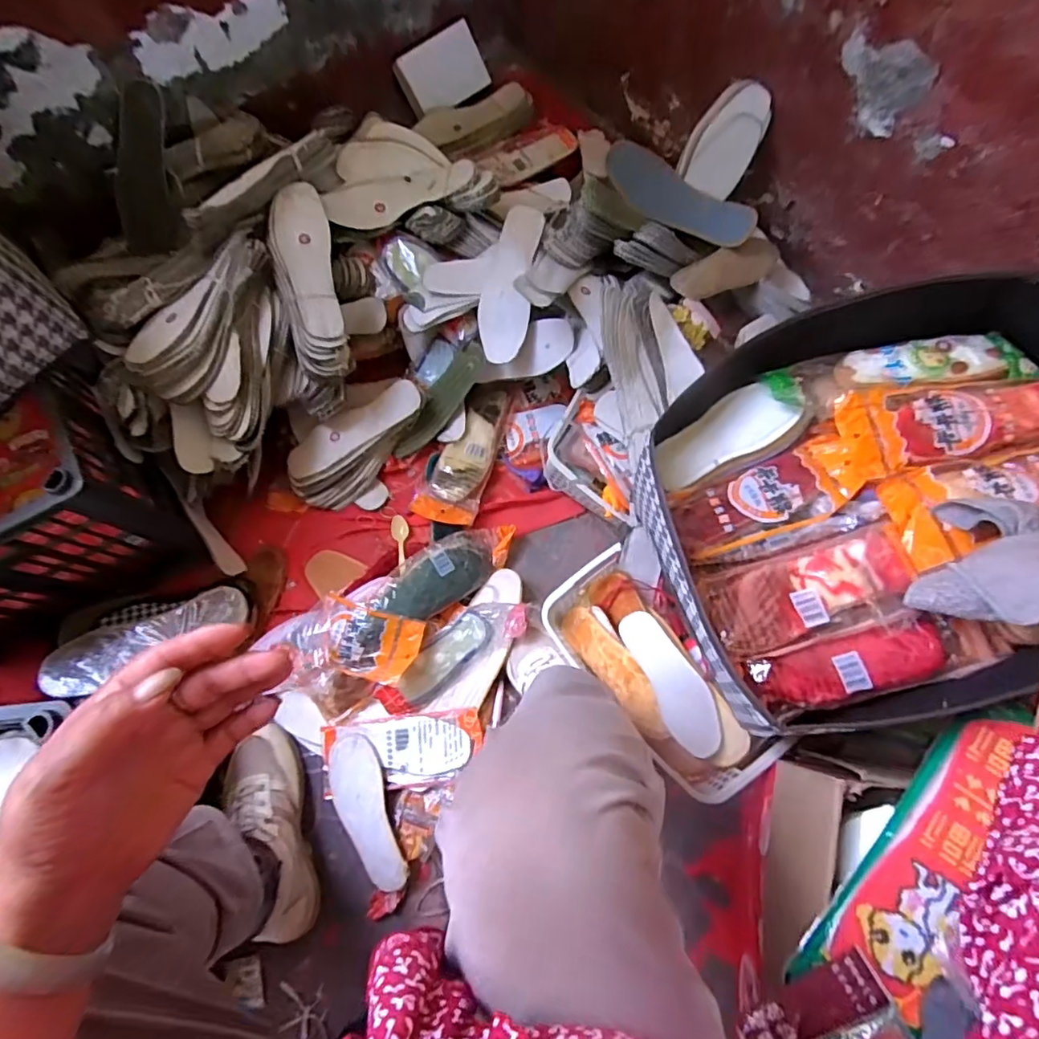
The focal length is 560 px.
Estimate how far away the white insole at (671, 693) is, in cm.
66.3
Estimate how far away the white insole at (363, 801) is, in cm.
69.3
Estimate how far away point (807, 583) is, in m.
0.488
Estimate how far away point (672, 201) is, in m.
0.797
